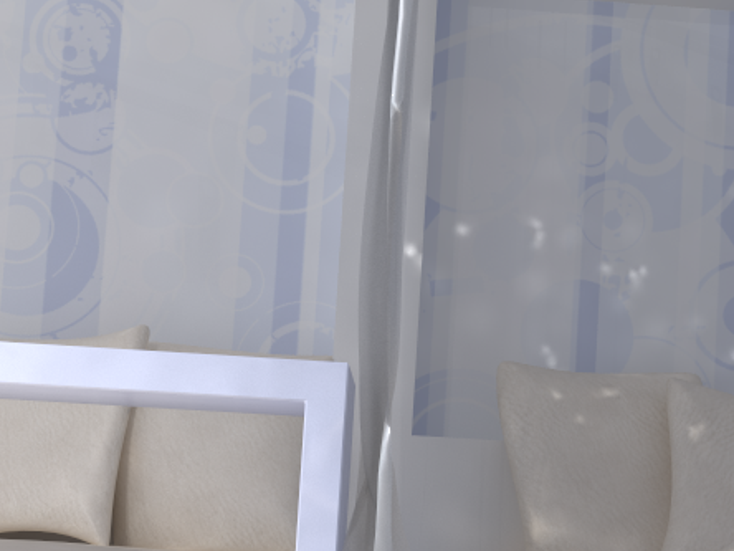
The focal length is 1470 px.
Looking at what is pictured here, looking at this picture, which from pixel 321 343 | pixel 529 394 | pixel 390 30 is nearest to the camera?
pixel 390 30

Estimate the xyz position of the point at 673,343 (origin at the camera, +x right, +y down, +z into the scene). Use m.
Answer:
(0.79, 0.17, 3.76)

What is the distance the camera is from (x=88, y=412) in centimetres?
337

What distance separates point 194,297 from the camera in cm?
380

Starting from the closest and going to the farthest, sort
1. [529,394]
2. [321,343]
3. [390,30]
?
[390,30] < [529,394] < [321,343]

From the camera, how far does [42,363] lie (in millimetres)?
2345

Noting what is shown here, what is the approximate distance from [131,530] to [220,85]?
1.20 metres

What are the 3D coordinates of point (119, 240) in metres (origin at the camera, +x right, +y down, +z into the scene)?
(-0.63, -0.09, 3.82)

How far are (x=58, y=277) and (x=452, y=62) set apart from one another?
1.16m

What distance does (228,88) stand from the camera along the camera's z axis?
153 inches

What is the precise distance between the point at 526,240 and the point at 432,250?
246mm

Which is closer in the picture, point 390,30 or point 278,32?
point 390,30

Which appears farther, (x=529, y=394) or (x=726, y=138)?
(x=726, y=138)

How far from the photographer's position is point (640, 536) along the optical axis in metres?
3.34

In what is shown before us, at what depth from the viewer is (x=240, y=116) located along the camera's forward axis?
3.87m

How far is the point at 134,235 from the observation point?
151 inches

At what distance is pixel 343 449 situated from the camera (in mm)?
2317

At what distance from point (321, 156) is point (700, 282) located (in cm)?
104

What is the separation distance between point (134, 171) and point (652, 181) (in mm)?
1340

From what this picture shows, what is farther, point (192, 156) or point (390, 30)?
point (192, 156)

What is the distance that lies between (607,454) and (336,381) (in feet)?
4.18

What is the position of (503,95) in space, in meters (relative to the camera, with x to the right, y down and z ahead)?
(0.36, -0.47, 3.87)

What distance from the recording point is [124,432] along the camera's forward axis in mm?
3372
